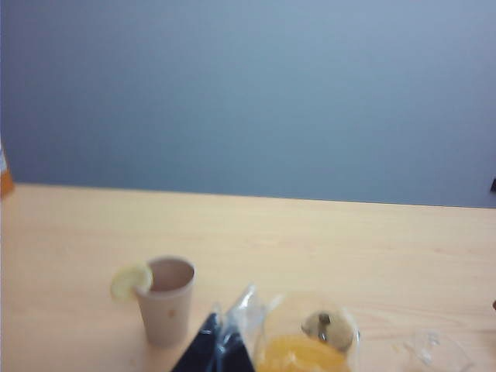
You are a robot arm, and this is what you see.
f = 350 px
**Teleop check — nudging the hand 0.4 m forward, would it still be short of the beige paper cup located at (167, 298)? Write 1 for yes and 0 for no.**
0

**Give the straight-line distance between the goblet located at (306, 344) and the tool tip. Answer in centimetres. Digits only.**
20.9

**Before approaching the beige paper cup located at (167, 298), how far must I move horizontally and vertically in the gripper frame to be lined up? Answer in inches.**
left: 3.7; down: 9.0

